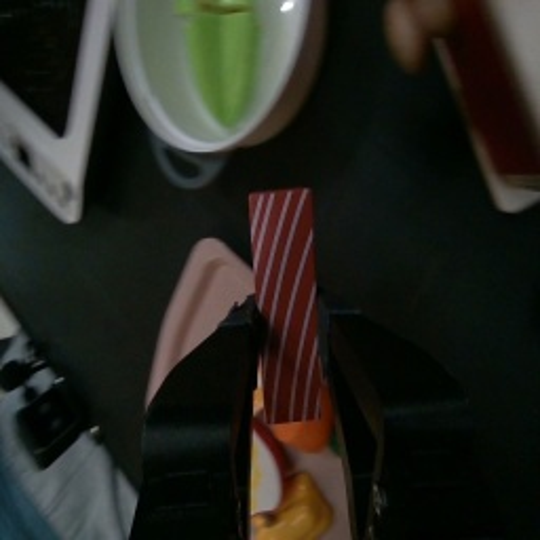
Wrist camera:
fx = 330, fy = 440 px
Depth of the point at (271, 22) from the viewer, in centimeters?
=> The depth is 22.3 centimeters.
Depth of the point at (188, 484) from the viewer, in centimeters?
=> The depth is 6.1 centimeters.
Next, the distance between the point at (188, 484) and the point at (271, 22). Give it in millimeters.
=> About 225 millimeters apart.
